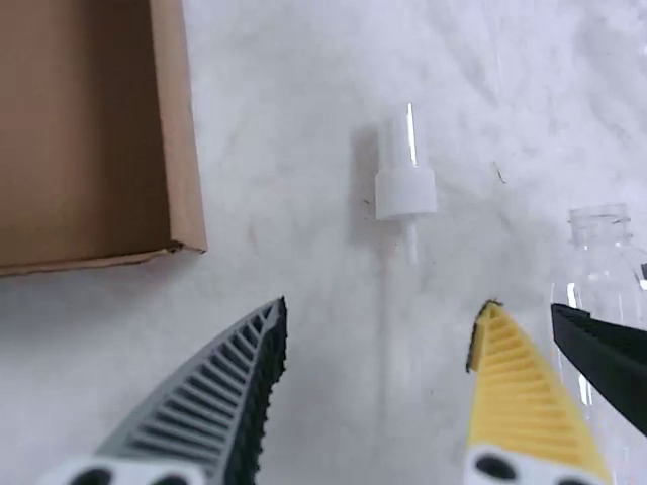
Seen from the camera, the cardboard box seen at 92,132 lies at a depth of 174 millimetres.
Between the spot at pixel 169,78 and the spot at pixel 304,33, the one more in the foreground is the spot at pixel 169,78.
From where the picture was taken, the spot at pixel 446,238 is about 194 millimetres away.
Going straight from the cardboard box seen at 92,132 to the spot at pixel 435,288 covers 149 millimetres.
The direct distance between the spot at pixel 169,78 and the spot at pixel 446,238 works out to 125 millimetres.
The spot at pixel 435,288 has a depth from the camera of 192 millimetres.
